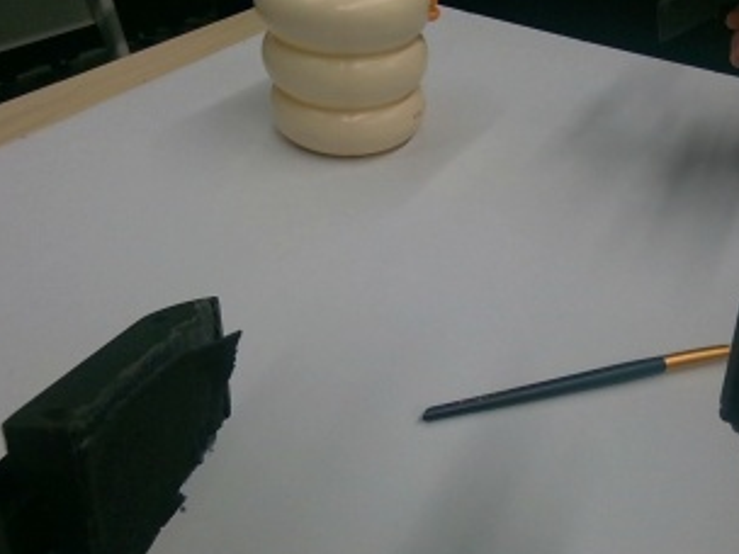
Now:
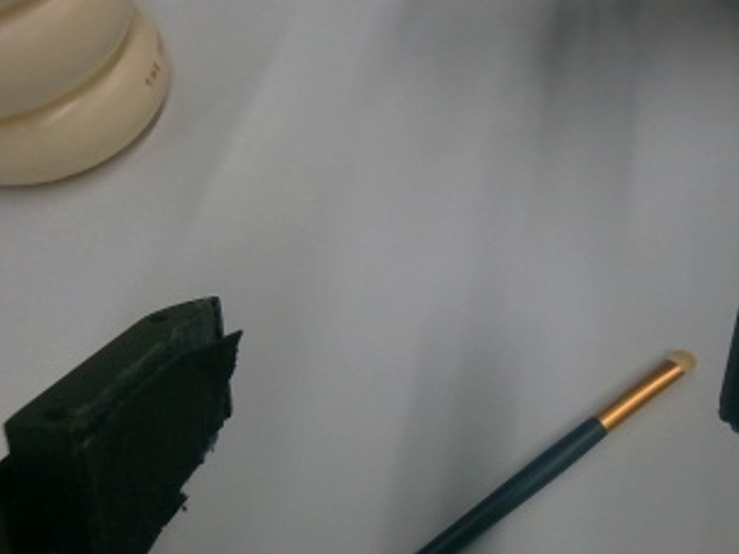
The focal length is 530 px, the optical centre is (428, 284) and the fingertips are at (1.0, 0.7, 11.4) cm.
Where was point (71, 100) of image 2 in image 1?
[372, 111]
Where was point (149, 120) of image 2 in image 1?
[403, 140]
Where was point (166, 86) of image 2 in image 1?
[418, 124]
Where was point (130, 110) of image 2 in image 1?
[396, 130]
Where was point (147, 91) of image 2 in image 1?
[411, 123]
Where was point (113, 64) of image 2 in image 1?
[400, 100]
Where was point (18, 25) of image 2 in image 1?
[374, 62]
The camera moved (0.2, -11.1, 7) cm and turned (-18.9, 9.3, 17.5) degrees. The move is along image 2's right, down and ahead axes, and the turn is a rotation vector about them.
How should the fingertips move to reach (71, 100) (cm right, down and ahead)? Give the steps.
Match in image 1: (372, 111)
Lens distortion: small
With the camera's turn undone = (372, 111) rotated by (18.9, -9.3, -17.5) degrees = (171, -78)
Shift in y = -78 - 100 = -178 px
Pixels from centre = -78 - 284 = -362 px
Depth = (focal length · move down - pixels from centre · move ahead) / shift = (530 · (-11.1) - (-362) · 7) / (-178) = (-5883 - (-2534)) / (-178) = -3349 / (-178) = 18.8 cm
Right of the camera ≈ -12.8 cm
Down from the camera ≈ -6.6 cm
From the fingertips = (right, down, depth) - fingertips = (-12.8, -6.6, 18.8) - (1.0, 0.7, 11.4) = (-13.8, -7.3, 7.4) cm
Would closing now pinch that exact spot? no
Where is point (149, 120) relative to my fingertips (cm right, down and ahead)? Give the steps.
Match in image 1: (403, 140)
Lens distortion: small
With the camera's turn undone = (403, 140) rotated by (18.9, -9.3, -17.5) degrees = (223, -48)
Shift in y = -48 - 120 = -168 px
Pixels from centre = -48 - 284 = -332 px
Depth = (focal length · move down - pixels from centre · move ahead) / shift = (530 · (-11.1) - (-332) · 7) / (-168) = (-5883 - (-2324)) / (-168) = -3559 / (-168) = 21.2 cm
Right of the camera ≈ -11.3 cm
Down from the camera ≈ -6.7 cm
From the fingertips = (right, down, depth) - fingertips = (-11.3, -6.7, 21.2) - (1.0, 0.7, 11.4) = (-12.3, -7.4, 9.8) cm
Would closing now pinch that exact spot? no
